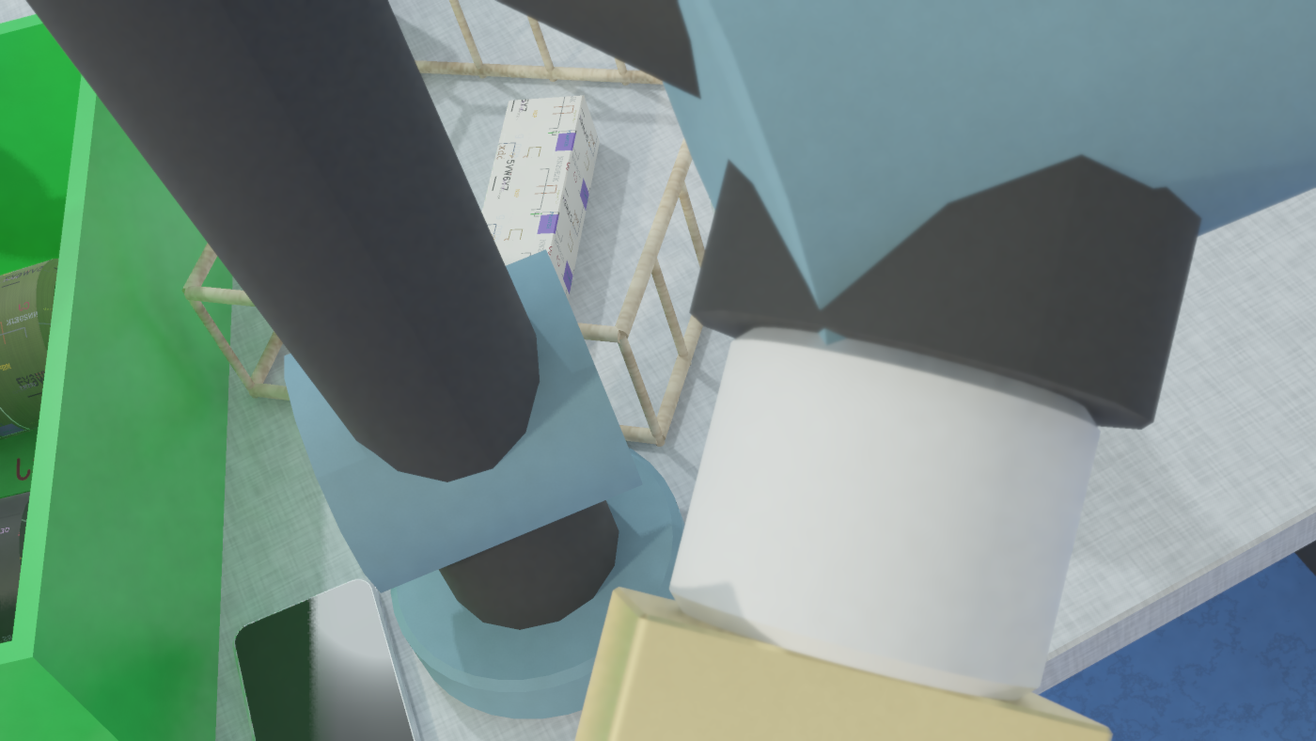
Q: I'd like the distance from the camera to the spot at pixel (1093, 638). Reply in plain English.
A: It's 0.78 meters away.
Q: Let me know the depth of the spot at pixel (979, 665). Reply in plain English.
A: Roughly 0.28 meters.
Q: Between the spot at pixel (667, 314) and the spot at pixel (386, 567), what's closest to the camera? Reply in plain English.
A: the spot at pixel (386, 567)
